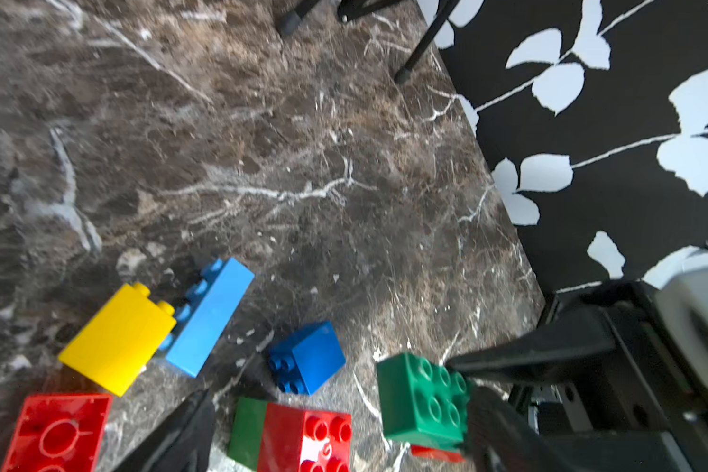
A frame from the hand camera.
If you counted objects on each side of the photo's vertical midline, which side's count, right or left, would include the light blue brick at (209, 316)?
Left.

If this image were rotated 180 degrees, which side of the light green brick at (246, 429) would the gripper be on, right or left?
Left.

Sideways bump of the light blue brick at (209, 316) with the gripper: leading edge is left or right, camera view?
Left.

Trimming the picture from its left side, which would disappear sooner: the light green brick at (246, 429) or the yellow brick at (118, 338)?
The yellow brick.

